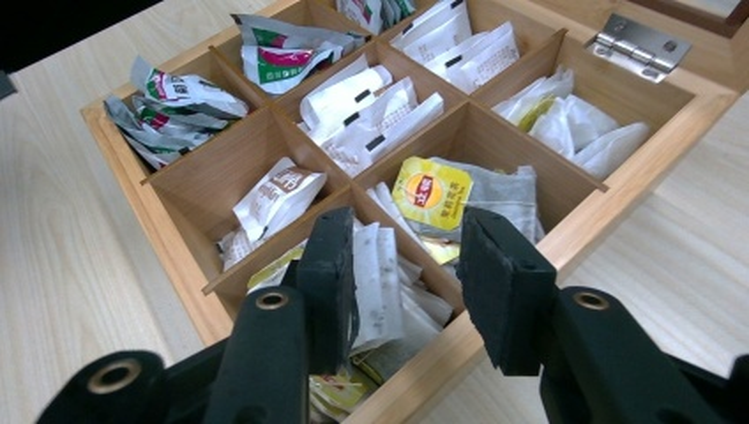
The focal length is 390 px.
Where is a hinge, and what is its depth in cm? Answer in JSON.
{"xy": [649, 52], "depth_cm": 18.0}
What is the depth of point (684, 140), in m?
0.153
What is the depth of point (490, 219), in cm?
8.6
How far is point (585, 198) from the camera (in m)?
0.145
